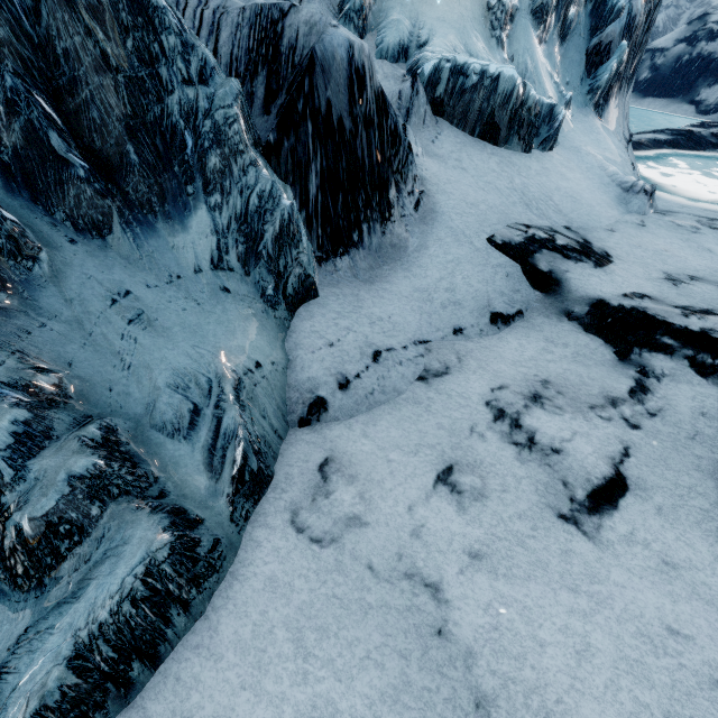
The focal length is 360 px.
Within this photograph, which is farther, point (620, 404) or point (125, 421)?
point (620, 404)

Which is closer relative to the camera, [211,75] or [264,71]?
[211,75]

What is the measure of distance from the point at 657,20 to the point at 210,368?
3093 inches

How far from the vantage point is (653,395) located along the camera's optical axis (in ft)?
15.0

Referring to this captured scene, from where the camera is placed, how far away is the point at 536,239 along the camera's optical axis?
22.8 ft

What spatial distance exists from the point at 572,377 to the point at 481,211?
3.98 m

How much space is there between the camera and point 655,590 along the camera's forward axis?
3.10 metres

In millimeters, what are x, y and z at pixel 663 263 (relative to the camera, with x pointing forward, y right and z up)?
(7492, 6357, 2002)

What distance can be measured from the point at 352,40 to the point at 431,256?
3.08 metres

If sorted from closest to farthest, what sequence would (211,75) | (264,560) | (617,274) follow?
1. (264,560)
2. (211,75)
3. (617,274)

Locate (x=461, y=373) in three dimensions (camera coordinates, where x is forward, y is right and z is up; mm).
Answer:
(4820, 1378, -188)

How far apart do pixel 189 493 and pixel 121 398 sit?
953 millimetres

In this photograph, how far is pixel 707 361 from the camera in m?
4.88

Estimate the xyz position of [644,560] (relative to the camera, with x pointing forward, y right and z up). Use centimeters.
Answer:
(327, 260, -183)

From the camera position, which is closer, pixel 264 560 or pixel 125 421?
pixel 125 421

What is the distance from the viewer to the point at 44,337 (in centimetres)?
280

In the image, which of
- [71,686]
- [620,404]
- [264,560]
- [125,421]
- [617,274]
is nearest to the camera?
[71,686]

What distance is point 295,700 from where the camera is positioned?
99.5 inches

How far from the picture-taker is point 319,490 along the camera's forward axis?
11.8 feet

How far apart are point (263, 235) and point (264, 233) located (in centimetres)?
2

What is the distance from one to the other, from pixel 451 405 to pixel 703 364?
3.60 meters

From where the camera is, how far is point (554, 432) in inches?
162

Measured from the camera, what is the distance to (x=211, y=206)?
12.6 feet
